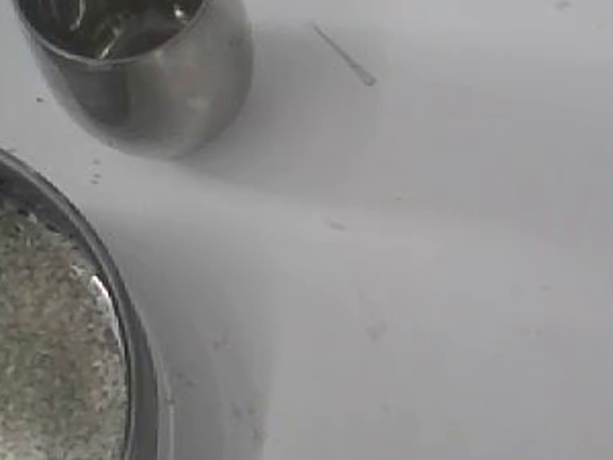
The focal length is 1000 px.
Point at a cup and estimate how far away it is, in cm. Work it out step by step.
Pixel: (123, 15)
Edge pixels: (29, 40), (252, 40)
Size in the image = 252 - 29 = 223 px
Physical size ~ 8.5 cm
Depth = focal length * physical size / size in the image = 1000 * 8.5 / 223 = 38.1 cm
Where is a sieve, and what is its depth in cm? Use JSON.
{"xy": [144, 434], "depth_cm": 35.8}
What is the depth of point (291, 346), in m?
0.393
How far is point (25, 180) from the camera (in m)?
0.366
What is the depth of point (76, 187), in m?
0.418
